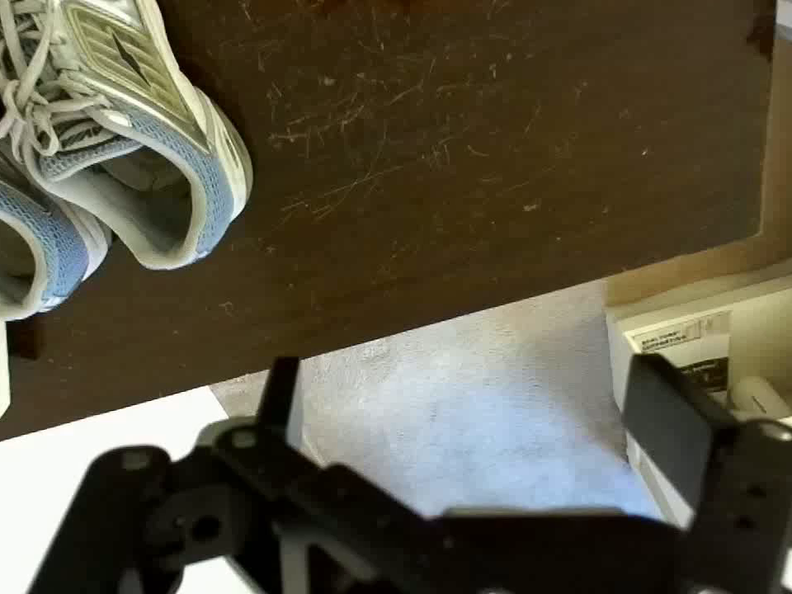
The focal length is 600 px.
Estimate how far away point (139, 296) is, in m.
0.52
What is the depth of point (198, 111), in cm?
39.4
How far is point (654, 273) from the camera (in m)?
1.49
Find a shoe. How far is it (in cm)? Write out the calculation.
Pixel: (129, 145)
Opposite edges: (22, 160), (176, 63)
Apparent size = √((176 − 22)² + (160 − 63)²) = 182 px
Real size ≈ 11.3 cm
Distance = focal length × real size ÷ apparent size = 600 × 11.3 ÷ 182 = 37.3 cm
